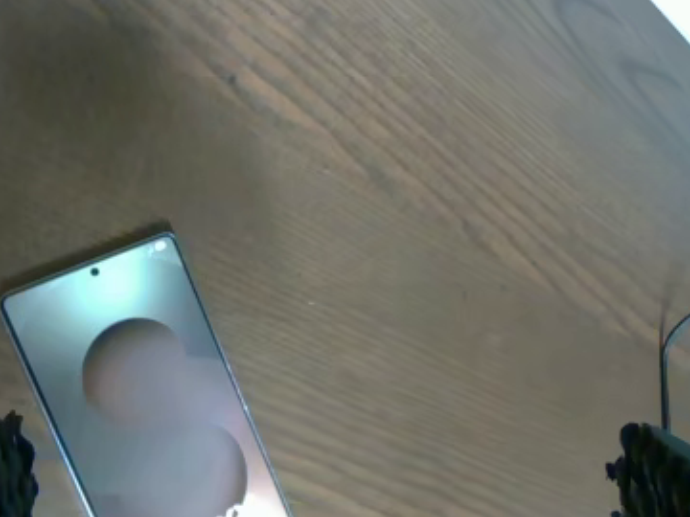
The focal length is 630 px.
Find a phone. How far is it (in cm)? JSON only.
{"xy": [108, 324], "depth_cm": 26.0}
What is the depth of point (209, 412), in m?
0.283
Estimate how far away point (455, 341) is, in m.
0.386
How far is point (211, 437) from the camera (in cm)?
28.2
